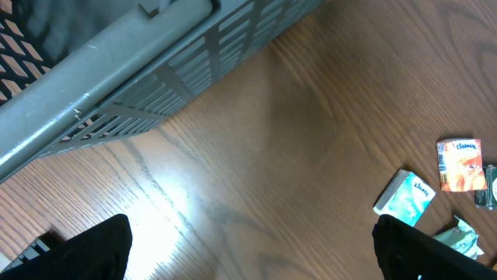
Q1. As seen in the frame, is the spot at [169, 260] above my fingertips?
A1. no

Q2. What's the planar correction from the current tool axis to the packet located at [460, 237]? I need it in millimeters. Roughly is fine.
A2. right by 299mm, then down by 209mm

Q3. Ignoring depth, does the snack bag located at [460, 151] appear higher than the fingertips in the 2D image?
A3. yes

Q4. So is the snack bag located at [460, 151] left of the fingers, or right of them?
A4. right

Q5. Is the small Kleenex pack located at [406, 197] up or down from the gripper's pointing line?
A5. down

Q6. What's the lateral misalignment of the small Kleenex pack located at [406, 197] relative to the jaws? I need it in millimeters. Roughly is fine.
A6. right by 216mm

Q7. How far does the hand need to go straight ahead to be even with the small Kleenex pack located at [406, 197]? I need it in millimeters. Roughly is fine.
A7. 206mm

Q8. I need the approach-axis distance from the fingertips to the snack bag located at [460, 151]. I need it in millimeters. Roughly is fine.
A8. 241mm

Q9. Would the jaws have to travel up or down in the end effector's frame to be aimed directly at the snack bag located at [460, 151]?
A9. down

